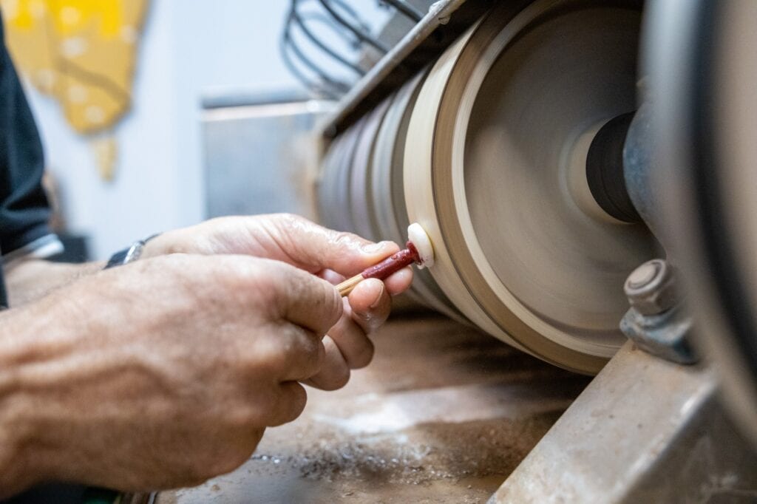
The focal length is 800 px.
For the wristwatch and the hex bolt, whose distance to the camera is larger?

The wristwatch is farther.

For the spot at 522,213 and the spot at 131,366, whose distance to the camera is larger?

The spot at 522,213 is farther.

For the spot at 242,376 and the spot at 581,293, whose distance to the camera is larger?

The spot at 581,293 is farther.

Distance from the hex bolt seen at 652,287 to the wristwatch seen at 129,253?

It comes to 0.338 m.

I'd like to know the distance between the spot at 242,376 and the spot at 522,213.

I'd say 0.189 m.

